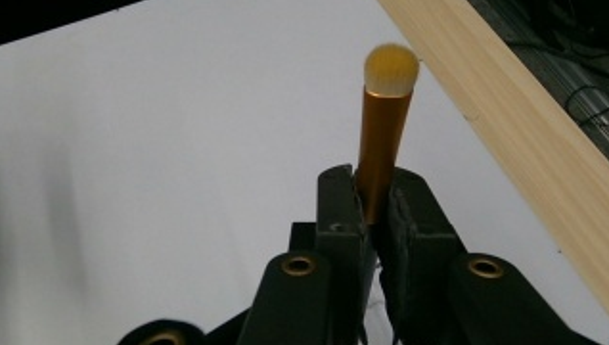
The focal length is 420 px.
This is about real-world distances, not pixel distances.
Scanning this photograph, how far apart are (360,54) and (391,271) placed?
33.2cm

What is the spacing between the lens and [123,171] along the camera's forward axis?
353 millimetres

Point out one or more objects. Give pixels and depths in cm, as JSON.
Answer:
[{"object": "makeup brush", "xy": [385, 135], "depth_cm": 8.5}]

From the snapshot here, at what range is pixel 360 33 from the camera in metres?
0.400

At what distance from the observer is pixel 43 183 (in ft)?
1.160

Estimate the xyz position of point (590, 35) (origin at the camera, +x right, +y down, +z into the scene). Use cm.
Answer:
(92.6, -44.3, 128.7)

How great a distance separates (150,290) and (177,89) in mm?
181

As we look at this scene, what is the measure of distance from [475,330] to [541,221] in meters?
0.292

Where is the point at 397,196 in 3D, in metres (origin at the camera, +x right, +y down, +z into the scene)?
(0.021, 0.005, 0.091)

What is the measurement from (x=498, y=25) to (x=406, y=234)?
1.556m

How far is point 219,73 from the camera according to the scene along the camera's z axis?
0.393 meters

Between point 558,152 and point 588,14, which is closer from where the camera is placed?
point 558,152

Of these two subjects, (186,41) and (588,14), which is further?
(588,14)

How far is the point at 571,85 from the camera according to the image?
1284mm

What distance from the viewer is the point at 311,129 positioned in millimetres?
357

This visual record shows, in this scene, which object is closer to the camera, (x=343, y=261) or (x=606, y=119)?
(x=343, y=261)

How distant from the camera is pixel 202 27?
41.9cm

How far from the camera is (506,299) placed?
0.062 metres
